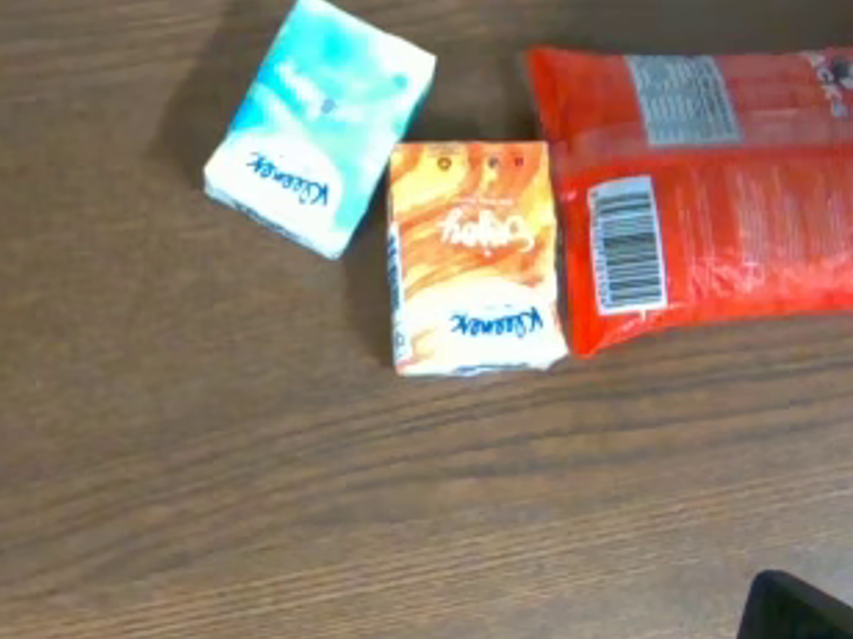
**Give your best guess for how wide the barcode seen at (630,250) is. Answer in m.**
Maybe 0.02 m.

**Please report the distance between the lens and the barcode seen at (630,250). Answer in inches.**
The barcode seen at (630,250) sits about 11 in away.

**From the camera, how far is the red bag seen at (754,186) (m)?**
The depth is 0.29 m.

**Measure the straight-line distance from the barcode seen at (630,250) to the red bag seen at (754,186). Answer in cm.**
About 5 cm, straight-line.

